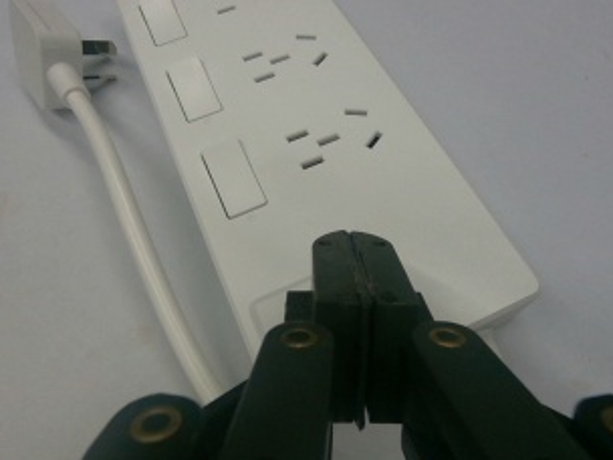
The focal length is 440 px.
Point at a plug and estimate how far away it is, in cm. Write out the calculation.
Pixel: (51, 45)
Edge pixels: (15, 54), (113, 54)
Size in pixels = 113 - 15 = 98 px
Real size: about 3.9 cm
Depth = focal length * real size / size in pixels = 440 * 3.9 / 98 = 17.5 cm
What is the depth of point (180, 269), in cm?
15.8
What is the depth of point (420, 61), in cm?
20.1
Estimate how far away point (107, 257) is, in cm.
16.1
